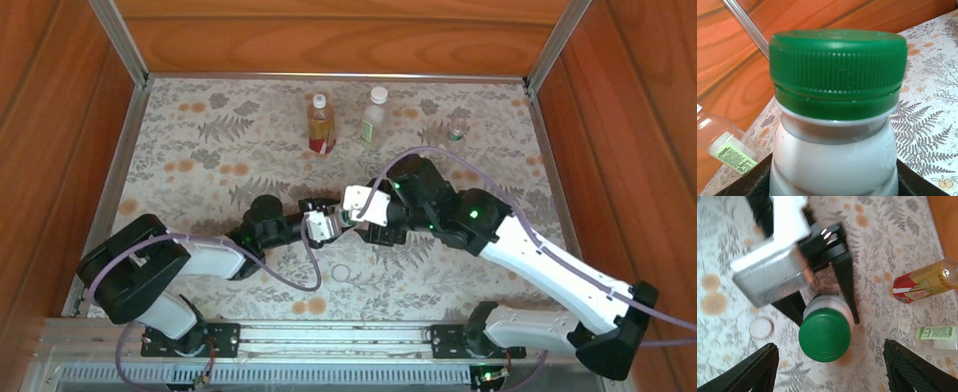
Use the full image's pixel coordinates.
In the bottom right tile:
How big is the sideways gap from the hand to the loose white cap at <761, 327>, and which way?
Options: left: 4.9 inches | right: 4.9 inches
left: 4.9 inches
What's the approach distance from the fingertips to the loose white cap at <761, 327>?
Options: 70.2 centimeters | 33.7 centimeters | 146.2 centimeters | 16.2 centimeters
16.2 centimeters
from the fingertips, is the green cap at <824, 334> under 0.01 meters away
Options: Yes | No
No
